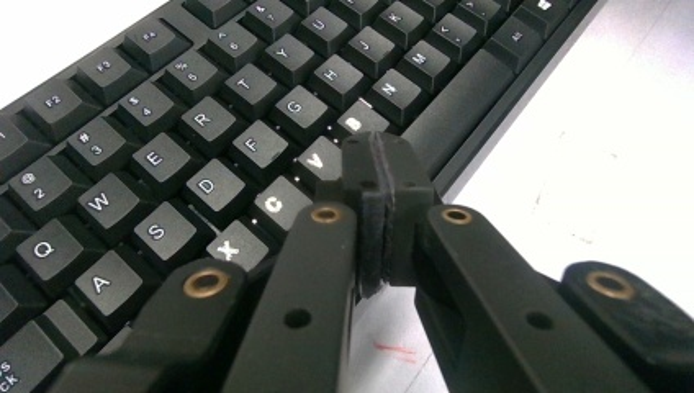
**Work out whether the point at 508,117 or the point at 454,231 is the more distant one.**
the point at 508,117

**So how far away from us is the point at 578,18 in this picture? No need to be exact.**
around 151 mm

**Distance of the point at 532,77 from camera < 100 mm?**
no

**For this image, determine the depth of the point at 663,174. No need to be exact.**
around 140 mm

**Compute the depth of the point at 328,267 in camera coordinates. No need to be exact.**
around 63 mm

**Please verify whether the lens is less than 49 mm from the point at 552,267.**
no

**I'd like to know the distance between the point at 578,18 and the point at 508,117. No need to be exact.**
around 55 mm

